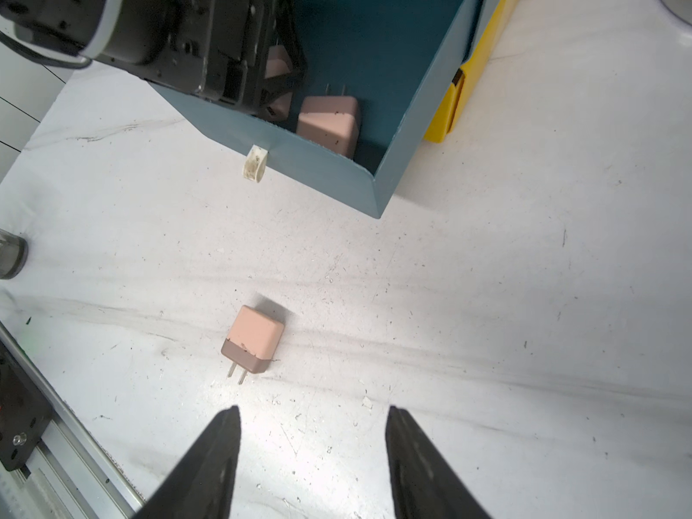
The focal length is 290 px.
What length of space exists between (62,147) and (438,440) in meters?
0.612

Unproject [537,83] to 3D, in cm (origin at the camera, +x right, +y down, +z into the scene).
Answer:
(17.6, -15.3, 29.2)

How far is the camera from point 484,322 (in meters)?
0.247

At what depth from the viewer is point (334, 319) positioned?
0.267 meters

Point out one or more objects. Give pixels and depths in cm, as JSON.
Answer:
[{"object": "bench", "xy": [491, 315], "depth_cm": 24.8}]

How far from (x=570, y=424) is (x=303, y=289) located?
22.1 cm

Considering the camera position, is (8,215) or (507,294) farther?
(8,215)

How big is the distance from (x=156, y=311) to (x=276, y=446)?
187 millimetres

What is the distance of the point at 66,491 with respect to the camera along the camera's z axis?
266mm

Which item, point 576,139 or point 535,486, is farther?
point 576,139

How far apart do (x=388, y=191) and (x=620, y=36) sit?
0.280m

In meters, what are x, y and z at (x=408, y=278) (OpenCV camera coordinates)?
(0.053, 0.016, 0.266)

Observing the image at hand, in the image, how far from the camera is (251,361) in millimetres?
244

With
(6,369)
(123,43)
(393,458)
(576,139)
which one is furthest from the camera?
(6,369)

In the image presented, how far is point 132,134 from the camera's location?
14.98 inches

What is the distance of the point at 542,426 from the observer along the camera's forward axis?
224mm

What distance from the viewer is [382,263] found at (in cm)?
27.3

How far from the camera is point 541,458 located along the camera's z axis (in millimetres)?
220
